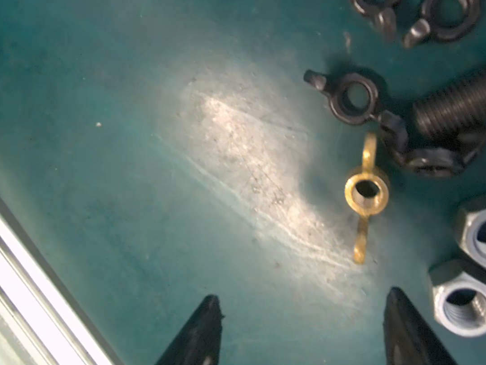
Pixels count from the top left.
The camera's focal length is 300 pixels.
Query: Would a stick that only spans the distance from the camera to the brass wing nut seen at (365, 192) be long enough to touch the aluminium rail seen at (0, 253) from the camera?
Result: no
Query: Is the aluminium rail seen at (0, 253) in the direction the gripper goes when it moves right in the camera image?
Result: no
Query: Supposing the image were spun a quarter turn four times, would the aluminium rail seen at (0, 253) lie to the right or left of the brass wing nut seen at (365, 192)?
Result: left
Query: If the robot must leave behind whichever item appears nearer the bottom of the photo, which of the aluminium rail seen at (0, 253) or the brass wing nut seen at (365, 192) does it take?
Result: the brass wing nut
